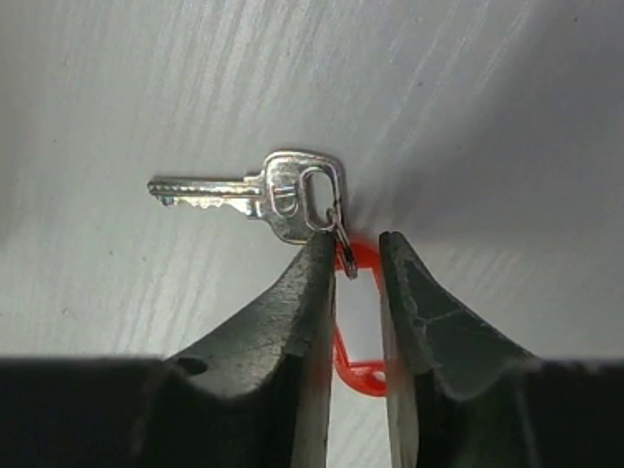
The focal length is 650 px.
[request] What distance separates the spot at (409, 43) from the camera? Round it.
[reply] 0.13 meters
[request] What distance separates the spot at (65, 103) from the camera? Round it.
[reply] 0.17 meters
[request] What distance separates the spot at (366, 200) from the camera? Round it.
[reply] 0.15 meters
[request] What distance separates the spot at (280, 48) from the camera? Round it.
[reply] 0.14 meters
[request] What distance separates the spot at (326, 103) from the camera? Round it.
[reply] 0.14 meters
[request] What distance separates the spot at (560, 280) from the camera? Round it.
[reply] 0.15 meters
